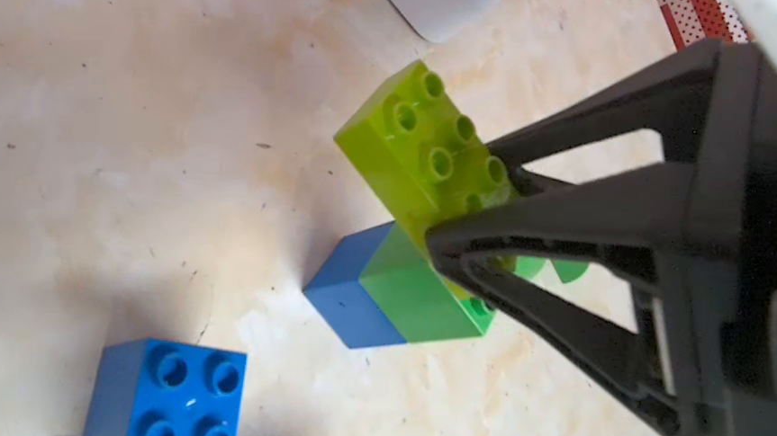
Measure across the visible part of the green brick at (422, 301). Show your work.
Actual span ≈ 3.9 cm
Opposite edges: (373, 255), (461, 337)
Span in pixels = √((461 − 373)² + (337 − 255)²) = 120 px
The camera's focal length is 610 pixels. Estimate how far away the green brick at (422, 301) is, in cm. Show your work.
Depth = focal length × actual span / span in pixels = 610 × 3.9 / 120 = 19.8 cm
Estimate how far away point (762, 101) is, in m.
0.13
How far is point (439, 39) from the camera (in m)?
0.34
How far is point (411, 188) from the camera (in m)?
0.17
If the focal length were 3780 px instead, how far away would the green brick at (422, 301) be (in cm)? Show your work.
Depth = focal length × actual span / span in pixels = 3780 × 3.9 / 120 = 122.8 cm
